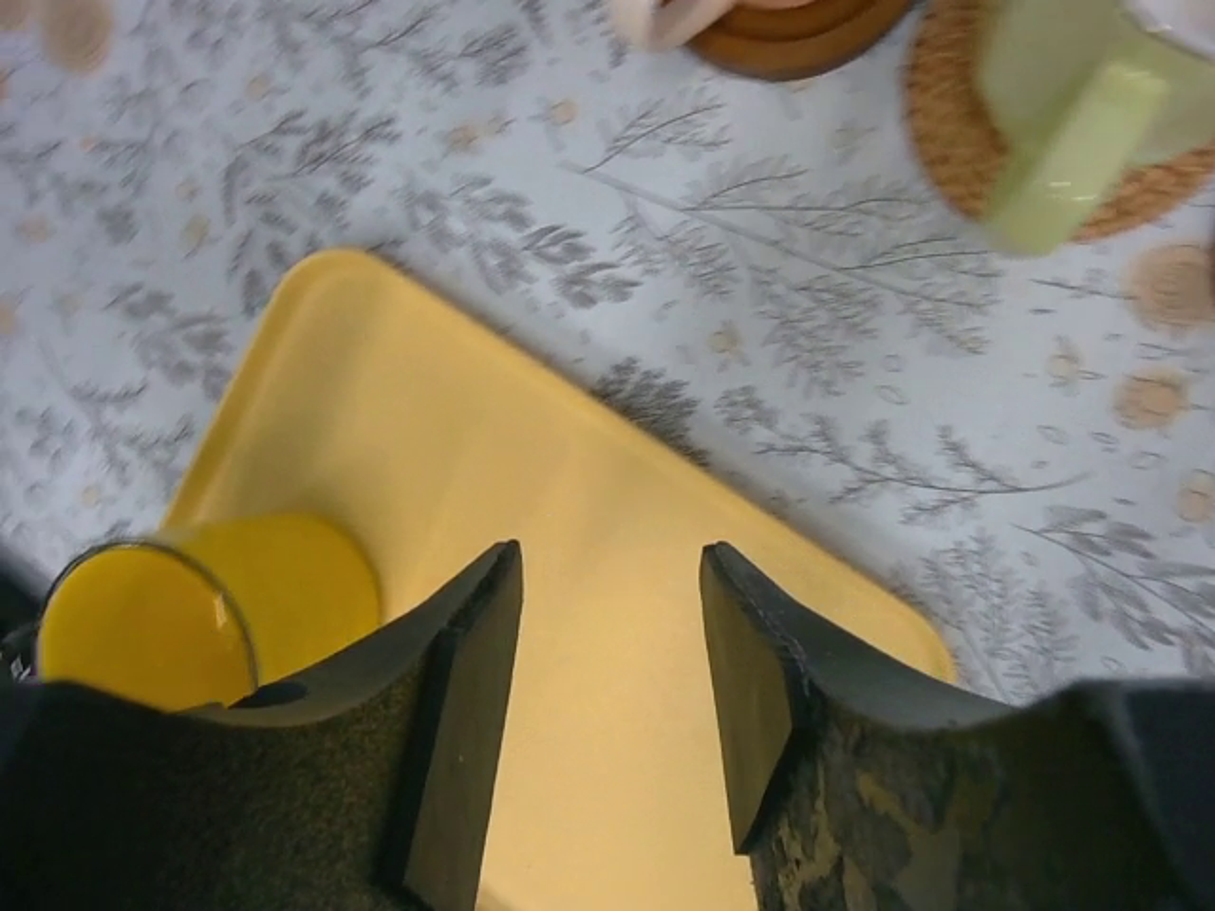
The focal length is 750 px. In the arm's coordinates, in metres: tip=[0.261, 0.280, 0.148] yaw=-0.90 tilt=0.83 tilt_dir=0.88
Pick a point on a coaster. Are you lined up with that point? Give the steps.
Coaster: pixel (950, 116)
Spot straight below the gripper: (694, 489)
Error right in the image ~ 0.086 m
Error up in the image ~ 0.128 m
Image right, in the arm's axes = (cos(yaw), sin(yaw)) = (cos(-0.90), sin(-0.90)) = (0.622, -0.783)
Image up, in the arm's axes = (-sin(yaw), cos(yaw)) = (0.783, 0.622)
Move = error right * image right + error up * image up = 0.086 * (0.622, -0.783) + 0.128 * (0.783, 0.622) = (0.154, 0.012) m
Goal = tip + move = (0.261, 0.280) + (0.154, 0.012) = (0.415, 0.292) m
Length of the move = sqrt(0.154**2 + 0.012**2) = 0.154 m
Lined up (within 0.02 m)? 0.154 >= 0.02, so no
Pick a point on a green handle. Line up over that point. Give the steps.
Green handle: pixel (1073, 116)
Spot straight below the gripper: (694, 489)
Error right in the image ~ 0.092 m
Error up in the image ~ 0.090 m
Image right, in the arm's axes = (cos(yaw), sin(yaw)) = (cos(-0.90), sin(-0.90)) = (0.622, -0.783)
Image up, in the arm's axes = (-sin(yaw), cos(yaw)) = (0.783, 0.622)
Move = error right * image right + error up * image up = 0.092 * (0.622, -0.783) + 0.090 * (0.783, 0.622) = (0.128, -0.016) m
Goal = tip + move = (0.261, 0.280) + (0.128, -0.016) = (0.389, 0.264) m
Length of the move = sqrt(0.128**2 + (-0.016)**2) = 0.129 m
Lined up to begin with (within 0.02 m)? 0.129 >= 0.02, so no
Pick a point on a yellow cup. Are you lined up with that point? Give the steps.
Yellow cup: pixel (181, 617)
Spot straight below the gripper: (694, 489)
Error right in the image ~ -0.191 m
Error up in the image ~ -0.049 m
Image right, in the arm's axes = (cos(yaw), sin(yaw)) = (cos(-0.90), sin(-0.90)) = (0.622, -0.783)
Image up, in the arm's axes = (-sin(yaw), cos(yaw)) = (0.783, 0.622)
Move = error right * image right + error up * image up = -0.191 * (0.622, -0.783) + (-0.049) * (0.783, 0.622) = (-0.157, 0.119) m
Goal = tip + move = (0.261, 0.280) + (-0.157, 0.119) = (0.104, 0.399) m
Length of the move = sqrt((-0.157)**2 + 0.119**2) = 0.197 m
Lined up (within 0.02 m)? 0.197 >= 0.02, so no
